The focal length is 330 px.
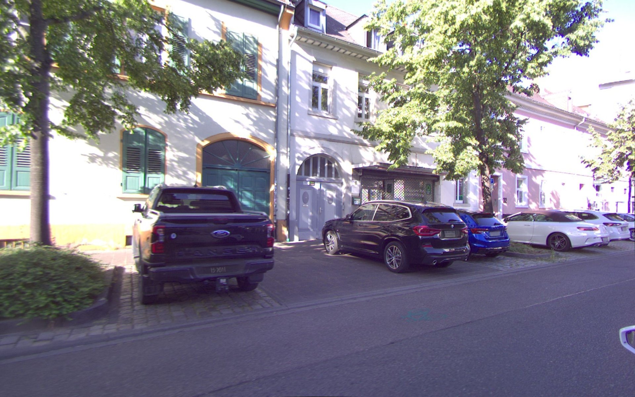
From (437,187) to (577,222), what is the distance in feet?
22.5

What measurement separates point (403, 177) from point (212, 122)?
9.53 metres

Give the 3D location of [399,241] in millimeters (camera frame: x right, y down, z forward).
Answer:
(1854, 906, 7576)

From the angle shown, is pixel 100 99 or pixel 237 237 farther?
pixel 100 99

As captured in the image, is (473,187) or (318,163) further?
(473,187)

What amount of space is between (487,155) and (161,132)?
11.3m

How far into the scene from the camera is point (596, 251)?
11563 millimetres

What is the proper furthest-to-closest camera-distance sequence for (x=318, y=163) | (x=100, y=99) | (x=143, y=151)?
(x=318, y=163), (x=143, y=151), (x=100, y=99)

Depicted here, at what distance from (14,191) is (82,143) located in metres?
2.05

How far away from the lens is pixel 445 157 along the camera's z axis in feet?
32.7

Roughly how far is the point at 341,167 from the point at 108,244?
911cm

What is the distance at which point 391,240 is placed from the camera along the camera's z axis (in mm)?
7775

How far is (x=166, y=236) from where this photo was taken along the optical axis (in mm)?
4286

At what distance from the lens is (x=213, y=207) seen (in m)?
6.15

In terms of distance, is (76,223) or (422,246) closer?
(422,246)

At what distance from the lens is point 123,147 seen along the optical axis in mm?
10181

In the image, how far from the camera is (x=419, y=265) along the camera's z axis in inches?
331

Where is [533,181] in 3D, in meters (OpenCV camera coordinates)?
(15.01, -1.34, 22.88)

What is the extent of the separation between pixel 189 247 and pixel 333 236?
5.99m

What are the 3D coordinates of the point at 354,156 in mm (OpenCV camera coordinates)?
(1558, -1937, 14807)

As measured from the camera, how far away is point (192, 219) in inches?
177

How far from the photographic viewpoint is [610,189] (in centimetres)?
2991

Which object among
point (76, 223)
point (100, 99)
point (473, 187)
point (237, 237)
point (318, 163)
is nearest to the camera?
point (237, 237)
